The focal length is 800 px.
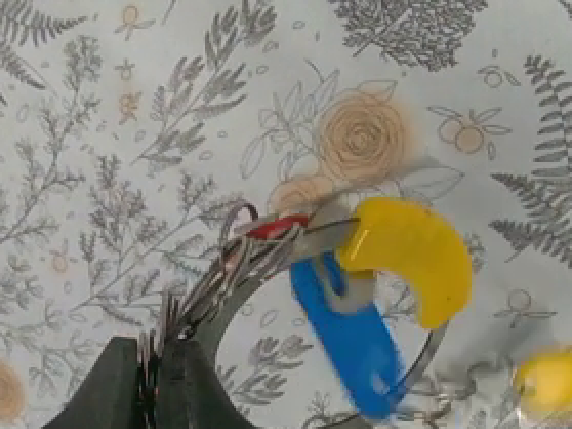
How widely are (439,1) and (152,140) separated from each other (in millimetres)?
144

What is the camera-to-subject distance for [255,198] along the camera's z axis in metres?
0.368

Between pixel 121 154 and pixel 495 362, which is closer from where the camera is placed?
pixel 495 362

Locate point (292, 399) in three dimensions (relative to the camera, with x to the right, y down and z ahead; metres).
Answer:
(0.003, 0.087, 0.375)

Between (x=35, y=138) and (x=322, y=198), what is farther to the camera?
(x=35, y=138)

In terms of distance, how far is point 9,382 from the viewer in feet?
1.448

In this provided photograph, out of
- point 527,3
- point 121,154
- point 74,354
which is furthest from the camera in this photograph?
point 74,354

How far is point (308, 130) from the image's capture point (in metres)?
0.354

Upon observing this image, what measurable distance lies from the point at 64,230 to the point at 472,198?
20.6 centimetres

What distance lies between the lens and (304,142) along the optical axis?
0.355 m

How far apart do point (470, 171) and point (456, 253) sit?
13.7cm

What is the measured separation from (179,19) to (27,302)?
0.581 feet

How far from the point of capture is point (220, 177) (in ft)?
1.224

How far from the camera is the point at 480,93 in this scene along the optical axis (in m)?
0.326

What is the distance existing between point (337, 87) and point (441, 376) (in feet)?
0.426

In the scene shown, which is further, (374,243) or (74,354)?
(74,354)

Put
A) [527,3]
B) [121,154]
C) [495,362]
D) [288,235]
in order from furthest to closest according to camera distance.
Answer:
[121,154], [495,362], [527,3], [288,235]

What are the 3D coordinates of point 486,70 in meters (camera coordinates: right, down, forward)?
(0.076, -0.055, 0.324)

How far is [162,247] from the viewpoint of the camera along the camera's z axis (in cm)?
38.9

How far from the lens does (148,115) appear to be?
0.382m

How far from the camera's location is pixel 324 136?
0.351m

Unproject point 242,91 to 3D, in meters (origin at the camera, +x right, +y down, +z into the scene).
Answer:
(-0.020, -0.055, 0.363)

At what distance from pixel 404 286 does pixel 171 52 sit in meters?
0.150
